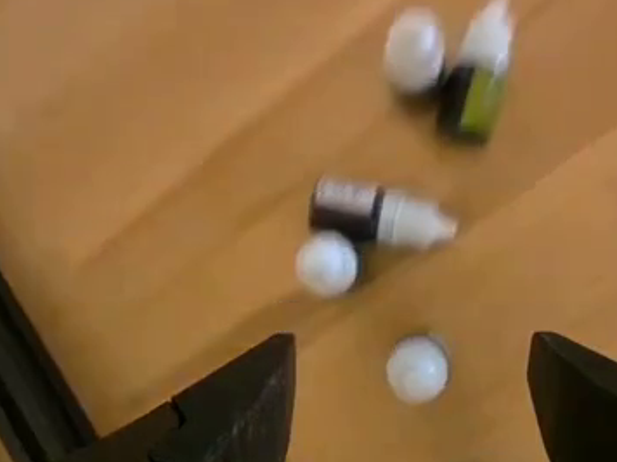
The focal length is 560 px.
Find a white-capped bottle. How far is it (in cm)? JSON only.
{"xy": [420, 369], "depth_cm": 17.8}
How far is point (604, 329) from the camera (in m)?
0.184
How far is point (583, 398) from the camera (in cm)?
8.4
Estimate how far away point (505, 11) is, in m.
0.191
